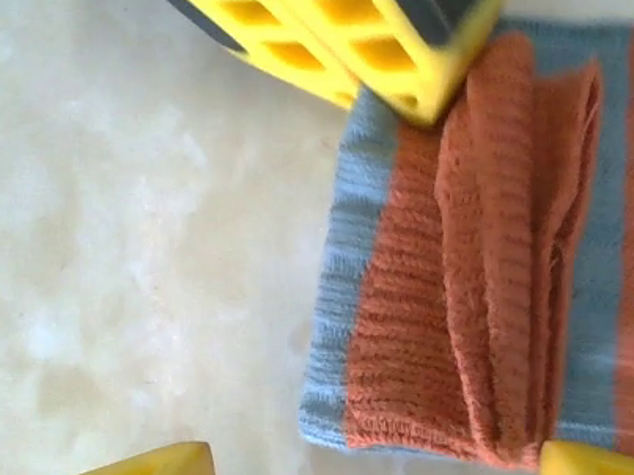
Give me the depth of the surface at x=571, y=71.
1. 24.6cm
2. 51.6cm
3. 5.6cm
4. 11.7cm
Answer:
4. 11.7cm
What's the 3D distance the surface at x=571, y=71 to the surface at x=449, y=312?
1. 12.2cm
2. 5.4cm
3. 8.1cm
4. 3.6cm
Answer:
2. 5.4cm
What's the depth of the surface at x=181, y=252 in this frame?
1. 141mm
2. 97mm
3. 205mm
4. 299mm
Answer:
1. 141mm
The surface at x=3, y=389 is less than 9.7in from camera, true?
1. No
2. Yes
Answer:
2. Yes
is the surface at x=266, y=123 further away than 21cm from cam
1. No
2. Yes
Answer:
1. No
